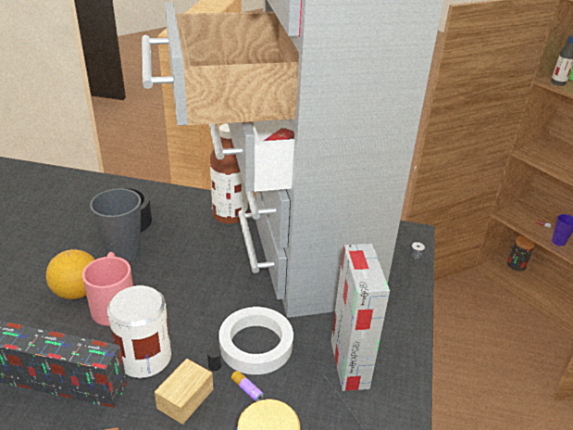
How much distance separates the camera from the cup seen at 118,227?
around 0.927 m
Depth check: is point 452,249 in front of the block seen at 184,390 from the camera's point of view? (Y/N)
N
I'd like to know the distance between the cap seen at 214,359 and the block seen at 184,390.
around 0.070 m
Which is nearer to us in this shot, the cap seen at 214,359 or point 262,228?
the cap seen at 214,359
I'm trying to figure out if point 534,285 or the battery seen at 247,385 is closer to the camera. Which?
the battery seen at 247,385
How far does the camera sit from point 56,157?
around 2.515 m
Depth to point 492,326, please.
around 2.028 m
